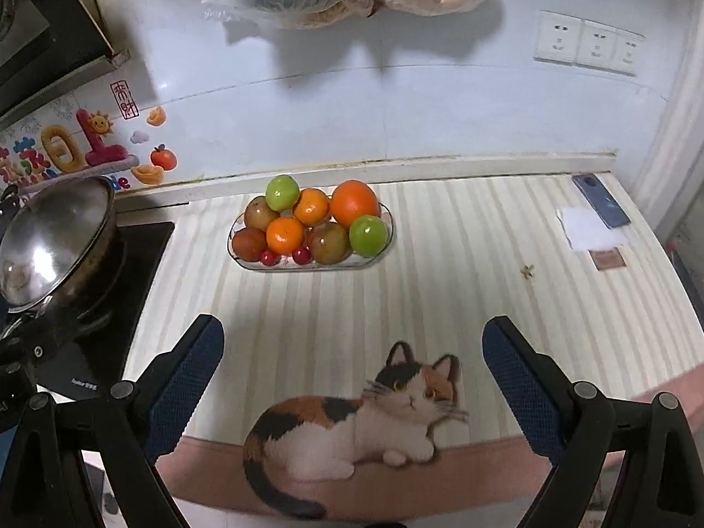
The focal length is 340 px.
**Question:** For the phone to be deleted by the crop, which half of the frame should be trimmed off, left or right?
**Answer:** right

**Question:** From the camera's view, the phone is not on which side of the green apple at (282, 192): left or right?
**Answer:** left

